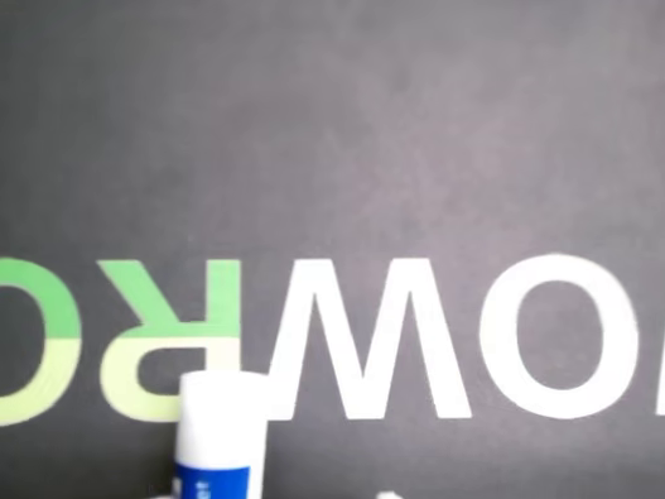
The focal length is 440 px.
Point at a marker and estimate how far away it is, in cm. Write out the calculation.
Pixel: (223, 411)
Edges: (173, 486), (261, 492)
Size in the image = √((261 − 173)² + (492 − 486)²) = 88 px
Physical size ≈ 1.7 cm
Depth = focal length × physical size / size in the image = 440 × 1.7 / 88 = 8.5 cm
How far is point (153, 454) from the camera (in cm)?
10.4
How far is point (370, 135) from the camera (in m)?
0.11
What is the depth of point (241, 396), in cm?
8.9
